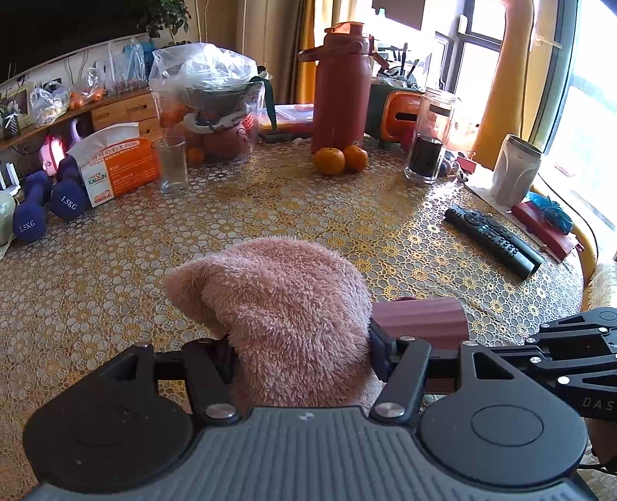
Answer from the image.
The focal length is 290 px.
Prompt: Please compare the fluffy pink cloth at pixel (285, 308) and the black remote at pixel (494, 241) and say which is nearer to the camera. Tell me briefly.
Response: The fluffy pink cloth, by the look of it.

Prompt: Say the depth of the red flask at pixel (341, 84). Round it. Tell me briefly.
Response: About 0.43 m from the camera.

Prompt: How far is point (143, 193) from me, looking through this camera? Round it. Tell me briefly.
Response: Approximately 0.40 m.

